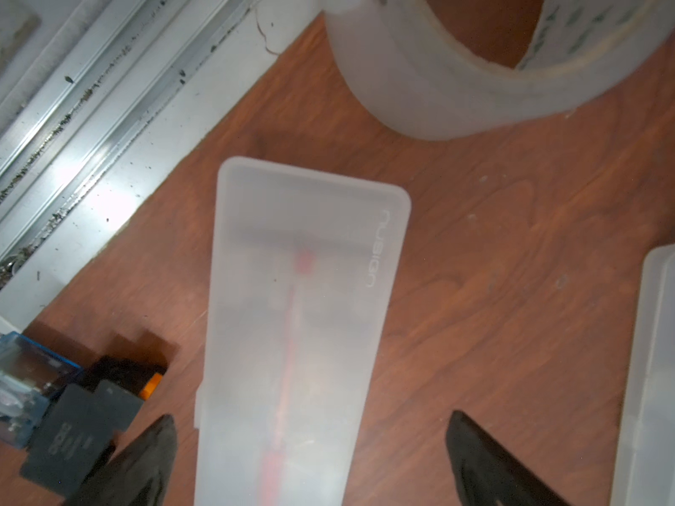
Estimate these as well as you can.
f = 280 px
> depth of the point at (334, 263)
about 0.119 meters
> Depth of the point at (196, 228) from the viewer?
about 0.120 meters
> Which is farther away in this picture, the point at (73, 110) or the point at (590, 65)?
the point at (73, 110)
> Compute the depth of the point at (73, 122) in camera coordinates.
about 0.121 meters
> Tell me the distance from the camera to the point at (152, 237).
about 0.119 meters
> Depth of the point at (245, 20) from the viewer?
about 0.117 meters
